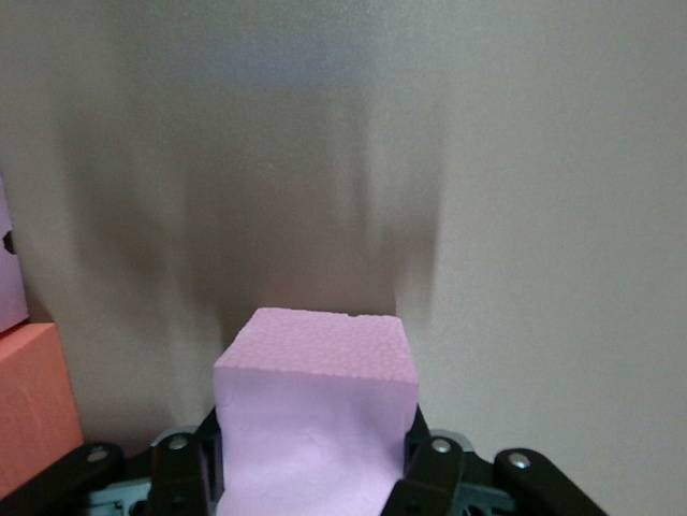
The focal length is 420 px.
The direct distance between the surface at <312, 416> and the pink block @ <318, 409> works out to 0.3 cm.
The distance from the surface at <87, 289> to the surface at <185, 173> is 6.4 cm.
The straight-line distance between the surface at <190, 484> and the surface at <120, 430> is 12.1 cm.
Measured in 3D, the distance from the surface at <437, 454> to the surface at <276, 168> is 11.3 cm.
The image puts the surface at <87, 289> at a depth of 16.8 cm.
The camera is separated from the pink block @ <318, 409> by 12.3 cm.
